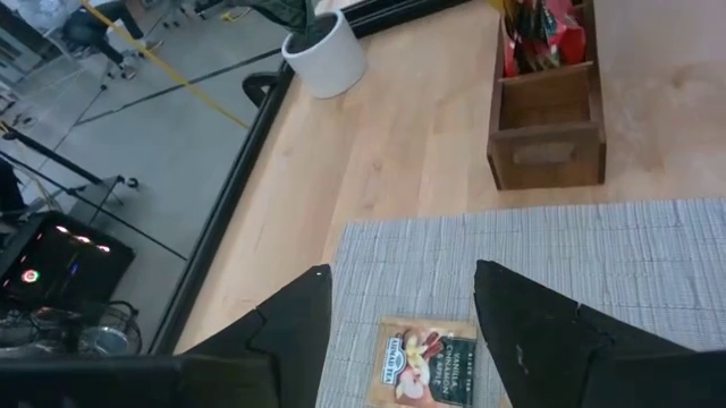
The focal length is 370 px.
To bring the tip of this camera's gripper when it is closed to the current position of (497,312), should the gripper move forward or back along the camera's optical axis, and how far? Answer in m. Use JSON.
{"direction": "back", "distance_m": 0.020}

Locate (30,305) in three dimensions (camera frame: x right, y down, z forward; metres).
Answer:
(-1.603, 0.467, 1.735)

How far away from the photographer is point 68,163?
2.833m

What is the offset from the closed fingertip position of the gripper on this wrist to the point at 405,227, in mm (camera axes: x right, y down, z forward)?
(26, -1, 225)

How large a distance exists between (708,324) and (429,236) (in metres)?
0.183

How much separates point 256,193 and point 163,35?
533.9 centimetres

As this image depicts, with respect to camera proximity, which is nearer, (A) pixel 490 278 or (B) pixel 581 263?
(A) pixel 490 278

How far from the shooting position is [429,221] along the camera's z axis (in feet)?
1.068

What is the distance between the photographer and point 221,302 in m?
0.392

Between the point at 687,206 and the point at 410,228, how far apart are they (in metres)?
0.196

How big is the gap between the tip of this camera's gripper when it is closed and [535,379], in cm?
4.6

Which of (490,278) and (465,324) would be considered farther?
(465,324)

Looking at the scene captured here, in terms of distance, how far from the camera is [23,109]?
3929 mm

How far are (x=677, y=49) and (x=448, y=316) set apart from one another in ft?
0.960

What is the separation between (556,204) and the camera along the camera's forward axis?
11.03 inches

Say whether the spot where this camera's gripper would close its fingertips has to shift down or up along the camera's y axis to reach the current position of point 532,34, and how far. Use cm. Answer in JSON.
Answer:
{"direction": "up", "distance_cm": 15.8}

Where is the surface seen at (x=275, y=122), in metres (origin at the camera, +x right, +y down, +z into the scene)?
(-0.134, -0.125, 0.542)

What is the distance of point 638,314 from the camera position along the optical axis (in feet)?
0.720

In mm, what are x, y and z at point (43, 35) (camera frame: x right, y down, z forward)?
(-3748, -2002, 4234)

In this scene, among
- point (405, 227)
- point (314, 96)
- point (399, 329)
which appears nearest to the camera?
point (399, 329)

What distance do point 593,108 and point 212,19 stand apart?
4.717 metres

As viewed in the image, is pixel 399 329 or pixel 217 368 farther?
pixel 399 329

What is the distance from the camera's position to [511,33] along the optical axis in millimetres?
300

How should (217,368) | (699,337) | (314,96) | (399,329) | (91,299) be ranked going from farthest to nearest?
(91,299) → (314,96) → (399,329) → (699,337) → (217,368)

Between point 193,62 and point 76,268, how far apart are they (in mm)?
2393

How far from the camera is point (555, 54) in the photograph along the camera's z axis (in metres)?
0.293

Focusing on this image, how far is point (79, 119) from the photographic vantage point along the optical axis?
13.218 ft
